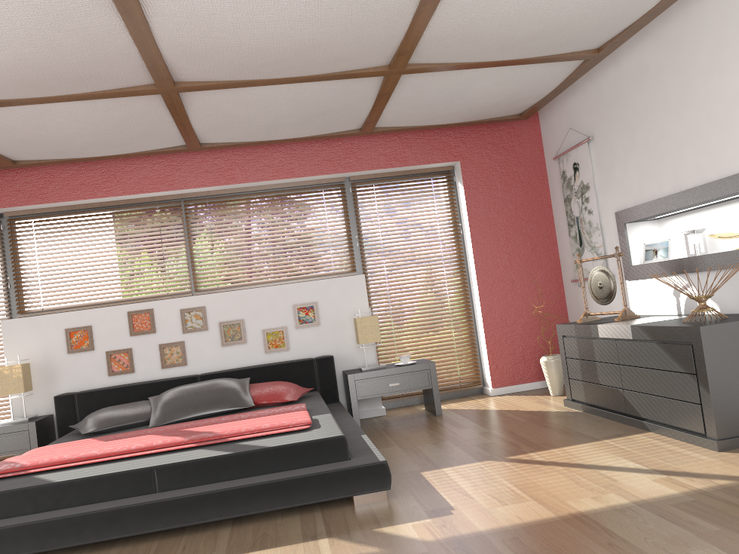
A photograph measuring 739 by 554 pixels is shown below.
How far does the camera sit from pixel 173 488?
3.16 metres

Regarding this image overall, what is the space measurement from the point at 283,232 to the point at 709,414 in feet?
12.4

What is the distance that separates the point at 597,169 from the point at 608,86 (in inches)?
25.0

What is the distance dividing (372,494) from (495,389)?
9.53ft

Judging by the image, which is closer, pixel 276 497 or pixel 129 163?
pixel 276 497

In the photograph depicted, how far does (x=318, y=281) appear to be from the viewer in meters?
5.62

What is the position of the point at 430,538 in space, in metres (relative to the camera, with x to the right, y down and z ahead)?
(0.23, 1.01, 2.58)

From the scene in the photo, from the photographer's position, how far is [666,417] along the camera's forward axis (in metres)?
3.64

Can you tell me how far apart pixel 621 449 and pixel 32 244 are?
190 inches

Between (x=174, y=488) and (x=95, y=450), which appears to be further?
(x=95, y=450)

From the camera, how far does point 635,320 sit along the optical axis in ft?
13.8

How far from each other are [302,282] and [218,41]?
2.56 metres

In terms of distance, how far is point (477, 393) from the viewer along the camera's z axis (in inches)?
239

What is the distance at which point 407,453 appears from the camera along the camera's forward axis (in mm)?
4087

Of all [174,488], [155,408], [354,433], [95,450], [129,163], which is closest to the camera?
[174,488]

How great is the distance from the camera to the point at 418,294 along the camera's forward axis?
19.7 feet

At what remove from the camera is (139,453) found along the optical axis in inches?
136

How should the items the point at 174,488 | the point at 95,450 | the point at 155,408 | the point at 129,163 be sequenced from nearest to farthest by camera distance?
the point at 174,488 < the point at 95,450 < the point at 155,408 < the point at 129,163

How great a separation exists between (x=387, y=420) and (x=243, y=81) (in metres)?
2.82

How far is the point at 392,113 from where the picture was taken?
16.8 ft

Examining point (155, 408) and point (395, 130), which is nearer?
point (155, 408)

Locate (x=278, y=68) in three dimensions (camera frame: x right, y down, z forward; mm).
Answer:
(-520, -1195, 3832)

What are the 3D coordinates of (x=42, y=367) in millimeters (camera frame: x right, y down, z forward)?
(-2569, 711, 5275)
